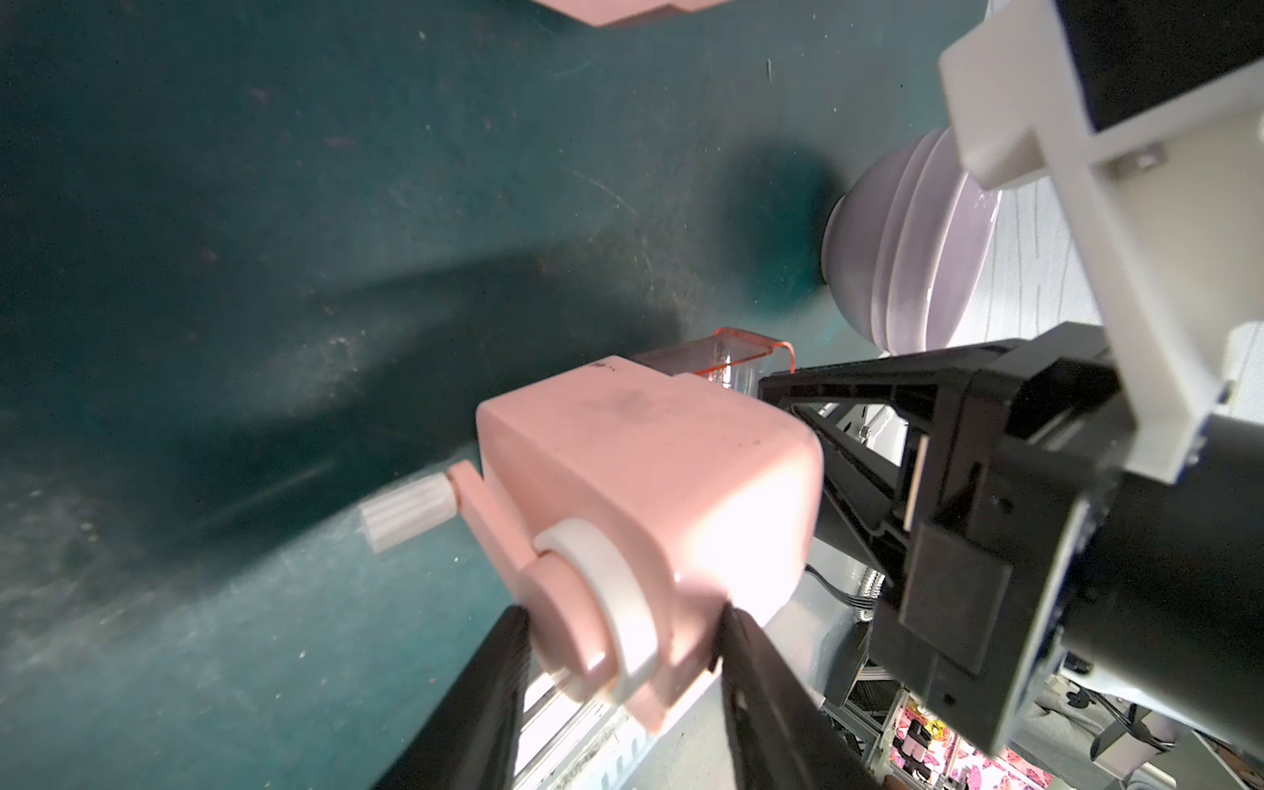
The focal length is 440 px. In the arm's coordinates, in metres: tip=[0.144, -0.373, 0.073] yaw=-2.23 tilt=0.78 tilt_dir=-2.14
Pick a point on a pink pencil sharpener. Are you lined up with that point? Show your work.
Pink pencil sharpener: at (650, 467)
Going straight down, the gripper lands at: (625, 636)
Offset right in the picture: about 0.013 m
Offset up in the picture: about 0.032 m
Picture right, in the arm's axes = (cos(yaw), sin(yaw)) = (cos(-2.23), sin(-2.23)) = (-0.612, -0.790)
Picture up, in the arm's axes = (-sin(yaw), cos(yaw)) = (0.790, -0.612)
Move = offset right * picture right + offset up * picture up = 0.013 * (-0.612, -0.790) + 0.032 * (0.790, -0.612) = (0.017, -0.030) m
New position = tip + move = (0.144, -0.373) + (0.017, -0.030) = (0.161, -0.403) m
Distance to move = sqrt(0.017^2 + (-0.030)^2) = 0.034 m
Lined up (within 0.02 m)? 0.034 >= 0.02, so no
